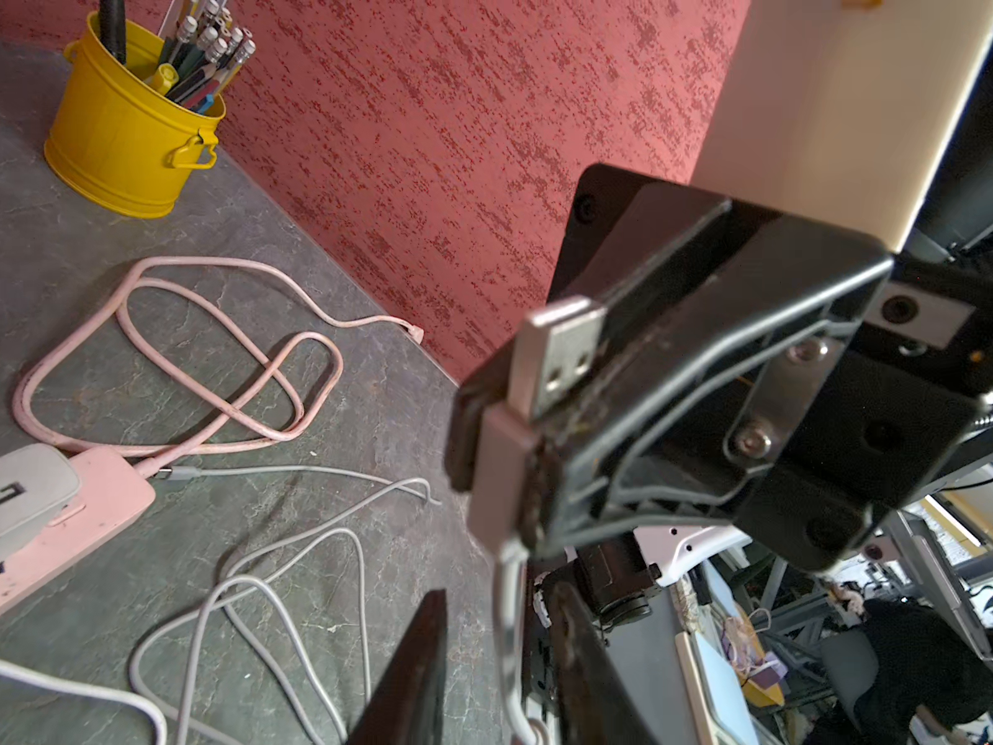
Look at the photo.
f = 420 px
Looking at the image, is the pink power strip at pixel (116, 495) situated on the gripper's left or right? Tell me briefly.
left
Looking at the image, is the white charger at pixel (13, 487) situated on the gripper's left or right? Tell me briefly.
left
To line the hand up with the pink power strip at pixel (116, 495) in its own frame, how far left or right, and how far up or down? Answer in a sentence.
Go 21.7 cm to the left and 7.9 cm down.
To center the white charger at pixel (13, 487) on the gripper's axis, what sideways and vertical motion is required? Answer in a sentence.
The in-plane displacement from the gripper axis to the white charger at pixel (13, 487) amounts to 19.5 cm to the left and 2.7 cm down.
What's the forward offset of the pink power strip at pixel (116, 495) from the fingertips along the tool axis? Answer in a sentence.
That'd be 12.0 cm.
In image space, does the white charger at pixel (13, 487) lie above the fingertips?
Yes.
